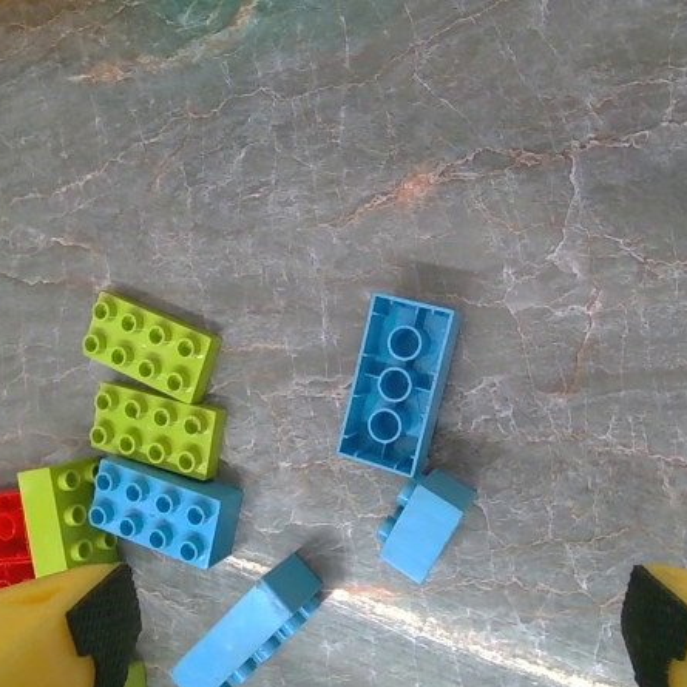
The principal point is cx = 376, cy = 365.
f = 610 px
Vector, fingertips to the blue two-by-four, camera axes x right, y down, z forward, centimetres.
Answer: (-9.1, 2.8, 16.5)
